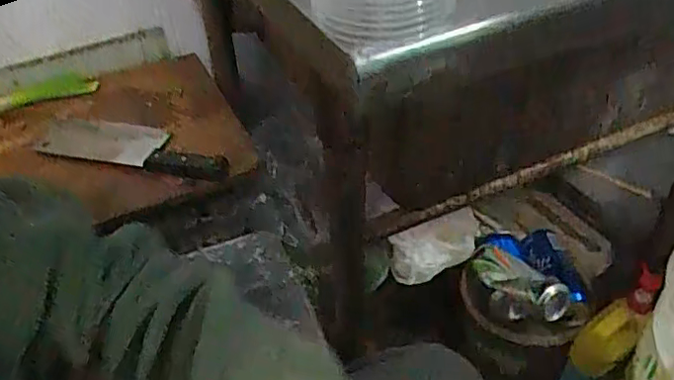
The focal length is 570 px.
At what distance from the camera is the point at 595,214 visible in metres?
1.017

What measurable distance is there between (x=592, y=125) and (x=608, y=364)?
15.30 inches

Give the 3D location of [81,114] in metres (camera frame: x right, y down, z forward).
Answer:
(-0.380, -0.112, 0.849)

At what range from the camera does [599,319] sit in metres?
0.848

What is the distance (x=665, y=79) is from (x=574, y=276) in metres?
0.350

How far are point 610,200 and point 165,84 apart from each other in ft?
2.499

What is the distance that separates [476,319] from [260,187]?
40.6cm

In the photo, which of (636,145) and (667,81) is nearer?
(667,81)

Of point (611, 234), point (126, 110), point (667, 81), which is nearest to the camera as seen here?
point (667, 81)

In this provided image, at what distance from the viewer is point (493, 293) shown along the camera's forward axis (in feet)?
2.906

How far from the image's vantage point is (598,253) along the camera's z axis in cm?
105.8

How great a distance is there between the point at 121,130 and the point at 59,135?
0.332 ft

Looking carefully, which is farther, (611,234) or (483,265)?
(611,234)

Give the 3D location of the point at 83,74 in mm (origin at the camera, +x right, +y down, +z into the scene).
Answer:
(-389, -177, 877)

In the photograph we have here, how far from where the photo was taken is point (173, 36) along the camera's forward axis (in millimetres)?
937

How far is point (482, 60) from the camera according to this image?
0.430 meters

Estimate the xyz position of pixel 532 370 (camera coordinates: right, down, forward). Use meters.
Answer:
(0.314, 0.290, 0.918)

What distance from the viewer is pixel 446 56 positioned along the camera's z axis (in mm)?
425

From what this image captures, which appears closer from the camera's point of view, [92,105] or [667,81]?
[667,81]

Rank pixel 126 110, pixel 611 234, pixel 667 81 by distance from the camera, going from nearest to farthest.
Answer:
pixel 667 81
pixel 126 110
pixel 611 234

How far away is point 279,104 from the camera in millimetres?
853

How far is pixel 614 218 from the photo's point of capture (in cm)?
100.7

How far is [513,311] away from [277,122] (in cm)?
46.7
